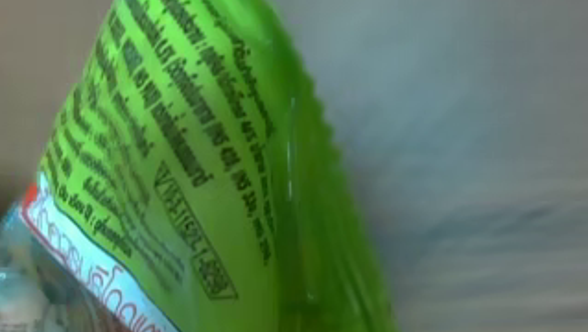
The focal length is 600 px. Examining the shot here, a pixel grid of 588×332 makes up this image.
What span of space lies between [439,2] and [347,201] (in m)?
0.056

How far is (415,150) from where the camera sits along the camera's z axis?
0.157 metres

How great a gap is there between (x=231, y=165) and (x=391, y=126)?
0.072m

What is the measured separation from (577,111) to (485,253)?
4.2cm

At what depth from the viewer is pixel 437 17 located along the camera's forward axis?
158mm

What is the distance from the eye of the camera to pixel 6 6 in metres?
0.164

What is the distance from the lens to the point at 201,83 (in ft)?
0.319

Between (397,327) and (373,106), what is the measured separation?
0.057m

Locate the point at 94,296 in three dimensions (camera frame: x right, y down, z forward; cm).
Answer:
(-4.0, 2.6, 11.6)

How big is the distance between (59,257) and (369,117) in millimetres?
84

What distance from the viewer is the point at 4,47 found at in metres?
0.164

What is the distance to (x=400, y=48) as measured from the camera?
6.22 inches

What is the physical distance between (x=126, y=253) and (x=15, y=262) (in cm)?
3.5

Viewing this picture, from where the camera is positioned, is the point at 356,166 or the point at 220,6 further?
the point at 356,166

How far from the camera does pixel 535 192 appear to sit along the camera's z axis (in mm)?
155

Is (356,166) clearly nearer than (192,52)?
No

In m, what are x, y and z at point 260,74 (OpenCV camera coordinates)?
(-0.006, -0.015, 0.098)

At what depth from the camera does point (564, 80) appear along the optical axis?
15.6cm

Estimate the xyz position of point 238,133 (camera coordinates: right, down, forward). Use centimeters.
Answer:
(-0.9, -0.5, 9.6)

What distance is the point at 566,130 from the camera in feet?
0.510

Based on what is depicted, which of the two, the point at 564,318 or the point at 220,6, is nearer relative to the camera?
the point at 220,6
